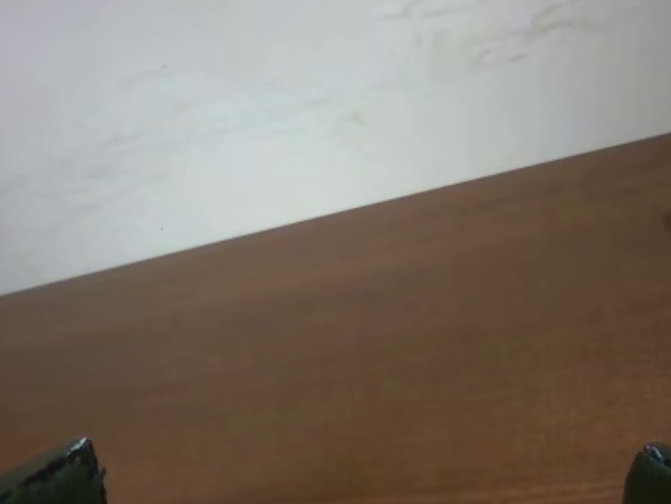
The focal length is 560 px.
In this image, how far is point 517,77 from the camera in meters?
0.550

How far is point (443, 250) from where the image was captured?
0.499 meters

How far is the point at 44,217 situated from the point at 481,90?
21.05 inches

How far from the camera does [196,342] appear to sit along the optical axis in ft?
1.631

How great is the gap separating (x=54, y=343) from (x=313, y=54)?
394 millimetres

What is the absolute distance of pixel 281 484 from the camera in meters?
0.325

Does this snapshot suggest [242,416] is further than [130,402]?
No

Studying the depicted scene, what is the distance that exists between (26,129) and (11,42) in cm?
9.2

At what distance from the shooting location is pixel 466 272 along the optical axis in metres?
0.456

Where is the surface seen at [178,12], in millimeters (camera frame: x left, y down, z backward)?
(153, -234, -561)

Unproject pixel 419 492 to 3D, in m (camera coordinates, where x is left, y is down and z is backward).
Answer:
(-0.044, 0.126, -0.290)

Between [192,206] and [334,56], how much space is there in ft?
0.796

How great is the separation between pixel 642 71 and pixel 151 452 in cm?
54.8

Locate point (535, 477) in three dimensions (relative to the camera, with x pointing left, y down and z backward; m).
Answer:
(-0.101, 0.113, -0.274)

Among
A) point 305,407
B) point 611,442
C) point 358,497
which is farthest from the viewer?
point 305,407

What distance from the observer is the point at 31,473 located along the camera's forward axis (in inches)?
3.06

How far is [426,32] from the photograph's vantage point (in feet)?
1.770

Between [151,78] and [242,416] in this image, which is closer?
[242,416]

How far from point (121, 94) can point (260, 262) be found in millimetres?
231

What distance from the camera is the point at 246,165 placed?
2.078 feet

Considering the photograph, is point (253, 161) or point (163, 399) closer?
point (163, 399)

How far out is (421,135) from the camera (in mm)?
592

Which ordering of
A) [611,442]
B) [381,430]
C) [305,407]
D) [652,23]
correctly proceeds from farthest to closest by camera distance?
1. [652,23]
2. [305,407]
3. [381,430]
4. [611,442]
